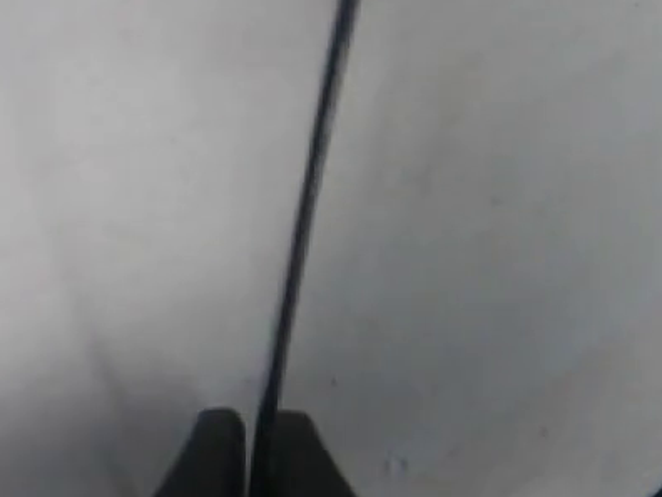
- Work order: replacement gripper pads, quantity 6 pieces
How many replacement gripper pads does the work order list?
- The work order lists 6 pieces.
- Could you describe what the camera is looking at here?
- The view is a blurry close-up of a pale grey surface with a few small specks and soft shadows. A long, thin, dark object crosses it from the top edge down to the bottom, where it meets two dark gripper fingertips.
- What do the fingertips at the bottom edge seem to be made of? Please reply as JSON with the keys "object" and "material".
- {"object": "gripper fingertips", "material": "unclear, possibly dark rubber or plastic"}
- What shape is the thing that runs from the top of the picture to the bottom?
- Long, thin and nearly straight
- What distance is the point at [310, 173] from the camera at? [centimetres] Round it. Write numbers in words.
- Fourteen centimetres
